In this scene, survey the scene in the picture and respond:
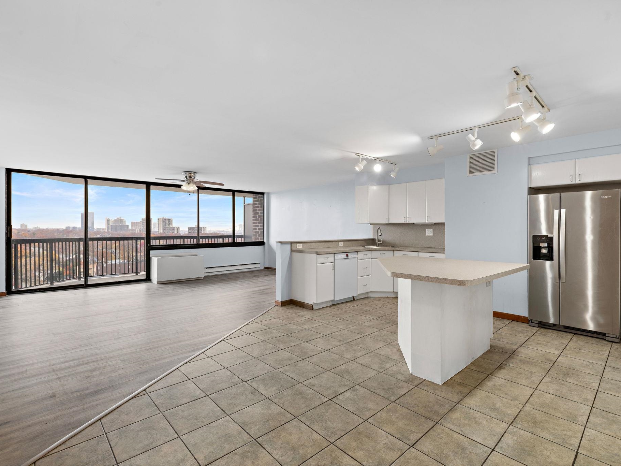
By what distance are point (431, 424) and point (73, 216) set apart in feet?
24.6

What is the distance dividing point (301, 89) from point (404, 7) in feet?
3.59

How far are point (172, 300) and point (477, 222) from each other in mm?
5107

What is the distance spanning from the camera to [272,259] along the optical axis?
9.55 meters

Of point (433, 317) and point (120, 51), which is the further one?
point (433, 317)

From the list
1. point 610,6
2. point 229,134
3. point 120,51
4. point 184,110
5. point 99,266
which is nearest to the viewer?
point 610,6

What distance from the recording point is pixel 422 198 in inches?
217

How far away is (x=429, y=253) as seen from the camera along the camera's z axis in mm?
5274

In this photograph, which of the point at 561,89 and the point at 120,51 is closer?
the point at 120,51

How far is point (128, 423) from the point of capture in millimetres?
1962

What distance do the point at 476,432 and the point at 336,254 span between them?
3.30 m

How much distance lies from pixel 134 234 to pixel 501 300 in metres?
7.57

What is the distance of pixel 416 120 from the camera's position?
3308mm

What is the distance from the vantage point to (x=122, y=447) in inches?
68.2

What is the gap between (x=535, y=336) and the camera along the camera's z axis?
12.0 feet

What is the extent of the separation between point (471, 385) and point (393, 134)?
274 cm

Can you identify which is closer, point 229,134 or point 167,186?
point 229,134

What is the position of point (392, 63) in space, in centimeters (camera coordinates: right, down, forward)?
(57, -118, 220)

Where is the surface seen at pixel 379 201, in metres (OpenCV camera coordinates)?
(1.30, -0.60, 5.99)

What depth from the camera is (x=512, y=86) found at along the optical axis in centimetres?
226

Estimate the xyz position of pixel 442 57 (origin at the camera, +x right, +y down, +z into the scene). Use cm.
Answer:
(88, -117, 212)

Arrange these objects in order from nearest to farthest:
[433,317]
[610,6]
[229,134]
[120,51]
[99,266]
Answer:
[610,6]
[120,51]
[433,317]
[229,134]
[99,266]

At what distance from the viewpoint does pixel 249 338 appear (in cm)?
350
